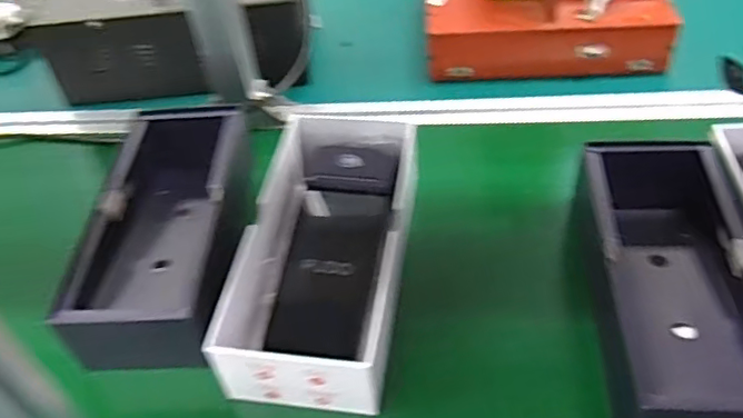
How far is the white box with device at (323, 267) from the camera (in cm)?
55.4
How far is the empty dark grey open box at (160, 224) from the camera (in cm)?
58.7
